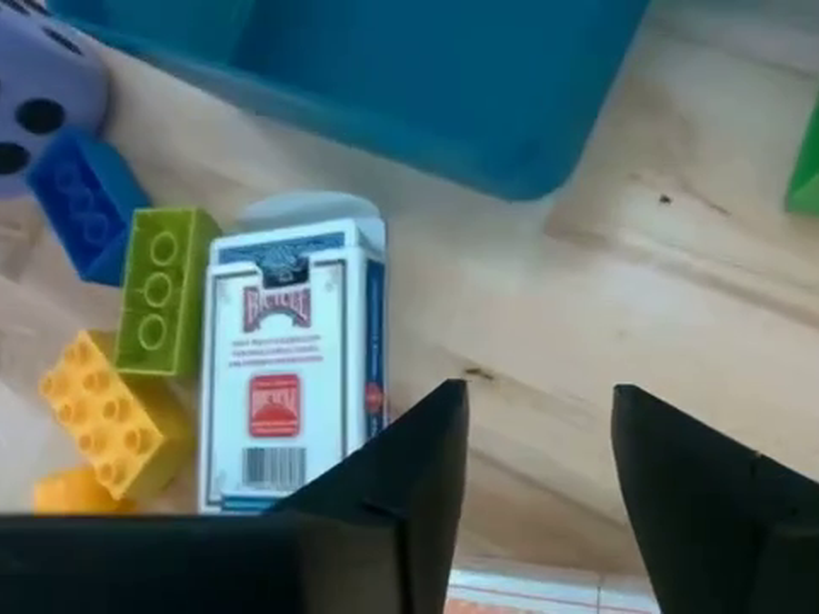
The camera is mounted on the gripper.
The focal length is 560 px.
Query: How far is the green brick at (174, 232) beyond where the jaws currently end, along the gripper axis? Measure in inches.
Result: 4.5 inches
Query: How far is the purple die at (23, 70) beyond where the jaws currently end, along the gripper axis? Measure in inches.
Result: 5.8 inches
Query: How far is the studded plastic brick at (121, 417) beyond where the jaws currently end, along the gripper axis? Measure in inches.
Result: 3.4 inches
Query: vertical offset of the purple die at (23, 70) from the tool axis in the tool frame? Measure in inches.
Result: 2.7 inches up
